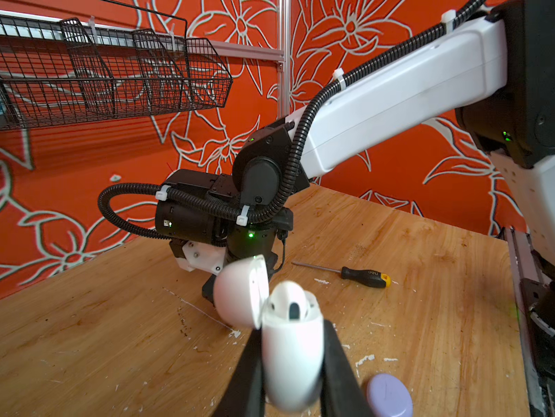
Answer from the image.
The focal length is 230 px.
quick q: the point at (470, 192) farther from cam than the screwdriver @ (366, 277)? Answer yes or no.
yes
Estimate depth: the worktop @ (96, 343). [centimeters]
Maybe 36.0 centimeters.
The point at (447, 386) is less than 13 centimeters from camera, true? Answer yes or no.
no
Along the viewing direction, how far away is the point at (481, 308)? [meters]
About 0.382 meters from the camera.
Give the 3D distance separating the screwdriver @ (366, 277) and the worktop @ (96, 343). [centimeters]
It's about 43.7 centimeters.
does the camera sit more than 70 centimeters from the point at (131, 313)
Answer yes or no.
no
